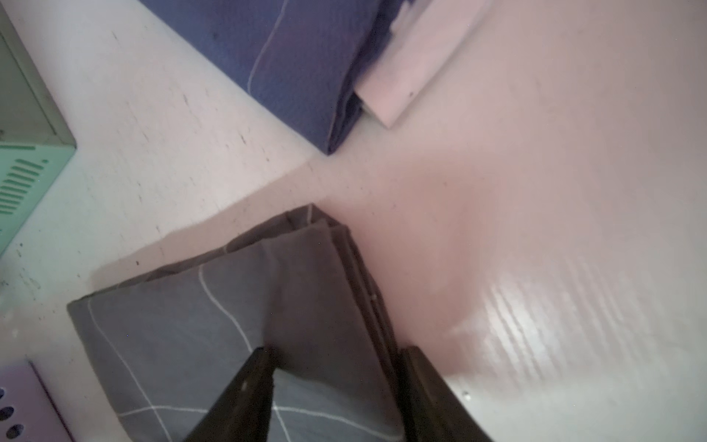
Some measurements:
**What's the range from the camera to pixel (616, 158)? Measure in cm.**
6.7

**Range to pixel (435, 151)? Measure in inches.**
3.2

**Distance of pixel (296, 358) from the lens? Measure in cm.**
8.8

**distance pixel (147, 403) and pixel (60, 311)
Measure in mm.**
109

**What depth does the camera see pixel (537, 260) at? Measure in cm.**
7.8

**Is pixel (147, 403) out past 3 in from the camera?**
Yes

